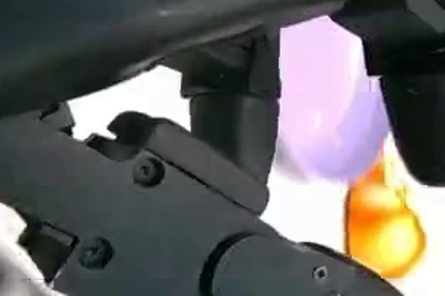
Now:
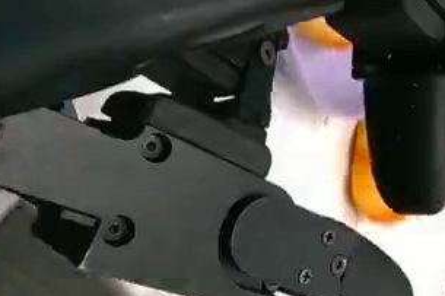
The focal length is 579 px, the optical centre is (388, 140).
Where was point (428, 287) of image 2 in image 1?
out of view
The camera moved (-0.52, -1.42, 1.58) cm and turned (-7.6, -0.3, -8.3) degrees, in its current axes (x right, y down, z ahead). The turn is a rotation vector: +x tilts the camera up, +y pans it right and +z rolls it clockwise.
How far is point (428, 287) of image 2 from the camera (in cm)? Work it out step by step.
Match in image 1: out of view, so can't triangulate
Estimated depth ≈ 66.6 cm
